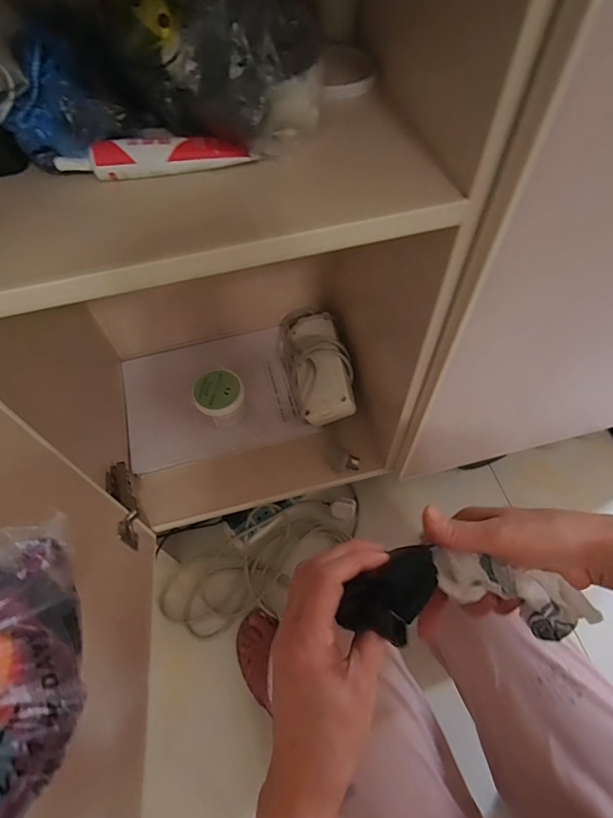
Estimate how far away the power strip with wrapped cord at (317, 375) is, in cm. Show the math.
Edge pixels: (301, 310), (334, 422)
Actual size ≈ 18.9 cm
Size in pixels = √((334 − 301)² + (422 − 310)²) = 117 px
Focal length ≈ 450 px
Distance from the camera = focal length × actual size / size in pixels = 450 × 18.9 / 117 = 72.7 cm
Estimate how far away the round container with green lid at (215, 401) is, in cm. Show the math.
Edge pixels: (219, 368), (219, 427)
Actual size ≈ 9.1 cm
Size in pixels = 427 − 368 = 59 px
Distance from the camera = focal length × actual size / size in pixels = 450 × 9.1 / 59 = 69.4 cm
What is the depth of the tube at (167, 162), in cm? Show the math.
Edge pixels: (55, 167), (241, 149)
Actual size ≈ 13.3 cm
Size in pixels = √((241 − 55)² + (167 − 149)²) = 187 px
Distance from the camera = focal length × actual size / size in pixels = 450 × 13.3 / 187 = 32.0 cm
